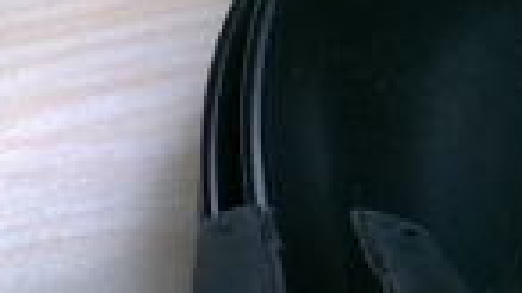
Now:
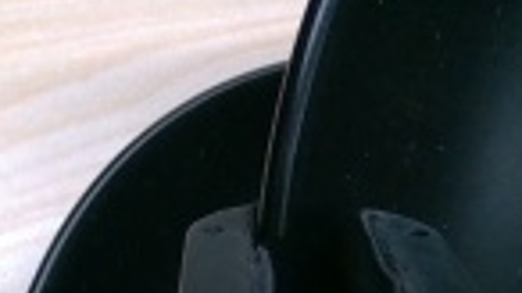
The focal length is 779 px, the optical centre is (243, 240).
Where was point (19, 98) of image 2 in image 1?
out of view
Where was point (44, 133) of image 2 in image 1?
out of view
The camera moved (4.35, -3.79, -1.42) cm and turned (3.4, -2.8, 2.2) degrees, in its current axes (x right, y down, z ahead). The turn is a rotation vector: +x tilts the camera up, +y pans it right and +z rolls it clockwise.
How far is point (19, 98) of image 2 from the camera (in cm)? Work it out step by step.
In image 1: out of view, so can't triangulate
Depth ≈ 22.3 cm
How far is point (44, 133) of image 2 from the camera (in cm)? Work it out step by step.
In image 1: out of view, so can't triangulate
Depth ≈ 21.9 cm
